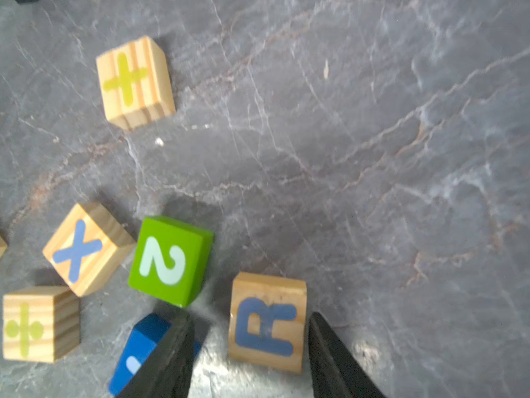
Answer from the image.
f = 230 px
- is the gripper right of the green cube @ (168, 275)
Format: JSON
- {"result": true}
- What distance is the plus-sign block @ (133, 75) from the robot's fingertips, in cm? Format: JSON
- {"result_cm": 11.8}
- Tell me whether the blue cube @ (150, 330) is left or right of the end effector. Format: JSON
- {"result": "left"}
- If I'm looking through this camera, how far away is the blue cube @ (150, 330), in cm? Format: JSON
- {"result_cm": 10.3}
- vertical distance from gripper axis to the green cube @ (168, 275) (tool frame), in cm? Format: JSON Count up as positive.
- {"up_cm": 1.8}
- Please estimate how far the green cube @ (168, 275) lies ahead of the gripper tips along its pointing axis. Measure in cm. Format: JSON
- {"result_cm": 1.2}
